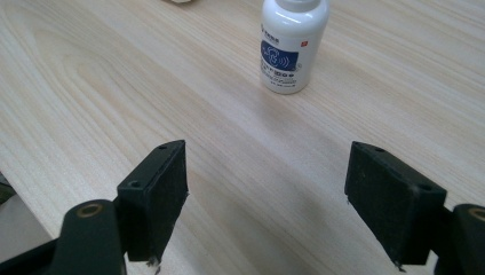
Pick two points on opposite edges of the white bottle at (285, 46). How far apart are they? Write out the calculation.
Real size ≈ 2.8 cm
Opposite edges: (261, 46), (318, 46)
Apparent size = 318 - 261 = 57 px
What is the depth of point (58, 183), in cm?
13.2
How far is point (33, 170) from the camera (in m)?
0.135
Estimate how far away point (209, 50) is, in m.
0.165
